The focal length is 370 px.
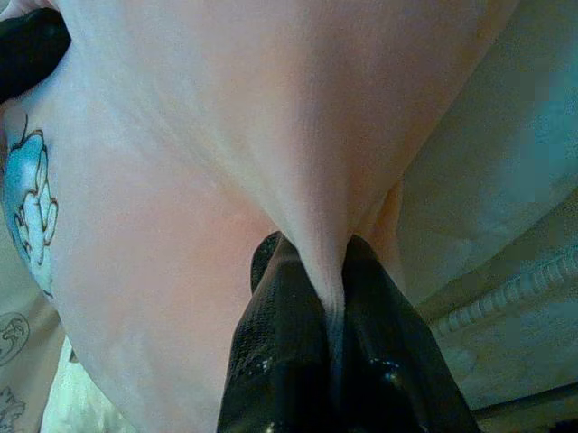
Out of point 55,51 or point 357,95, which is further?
point 55,51

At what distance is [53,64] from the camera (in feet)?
0.649

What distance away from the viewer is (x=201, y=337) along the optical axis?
0.121 m

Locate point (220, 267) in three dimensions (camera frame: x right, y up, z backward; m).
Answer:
(-0.022, -0.018, -0.121)

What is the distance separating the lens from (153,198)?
0.148m

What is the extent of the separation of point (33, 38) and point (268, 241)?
19.9cm

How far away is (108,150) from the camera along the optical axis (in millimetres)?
167

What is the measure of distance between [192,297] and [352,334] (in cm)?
7.9

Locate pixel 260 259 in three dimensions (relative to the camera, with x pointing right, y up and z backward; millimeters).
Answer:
(-6, -9, -75)

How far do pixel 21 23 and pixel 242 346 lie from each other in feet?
0.718

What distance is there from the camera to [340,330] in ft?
0.207

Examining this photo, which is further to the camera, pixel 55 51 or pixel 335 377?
pixel 55 51

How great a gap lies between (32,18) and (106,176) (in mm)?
102

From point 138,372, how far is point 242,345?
11.4cm

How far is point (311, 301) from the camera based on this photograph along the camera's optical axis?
0.063m

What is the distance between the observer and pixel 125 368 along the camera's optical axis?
15.8cm

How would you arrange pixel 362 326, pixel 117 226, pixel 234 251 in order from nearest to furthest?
pixel 362 326 < pixel 234 251 < pixel 117 226

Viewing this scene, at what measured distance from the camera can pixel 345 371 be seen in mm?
61

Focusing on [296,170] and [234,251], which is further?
[234,251]

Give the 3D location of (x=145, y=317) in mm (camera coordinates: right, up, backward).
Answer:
(-55, -39, -141)

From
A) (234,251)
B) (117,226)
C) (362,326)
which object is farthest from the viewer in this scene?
(117,226)

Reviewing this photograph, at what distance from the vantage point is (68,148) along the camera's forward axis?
0.594 feet

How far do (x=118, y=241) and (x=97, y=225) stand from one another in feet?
0.058
